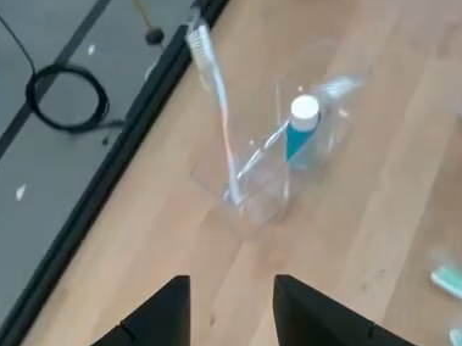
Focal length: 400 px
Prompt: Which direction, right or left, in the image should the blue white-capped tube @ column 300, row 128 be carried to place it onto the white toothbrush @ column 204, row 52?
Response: Left

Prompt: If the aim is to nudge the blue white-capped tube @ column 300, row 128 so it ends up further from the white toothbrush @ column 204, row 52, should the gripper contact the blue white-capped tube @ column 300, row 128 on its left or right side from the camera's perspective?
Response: Left

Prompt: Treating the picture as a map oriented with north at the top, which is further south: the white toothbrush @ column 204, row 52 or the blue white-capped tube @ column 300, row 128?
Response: The blue white-capped tube

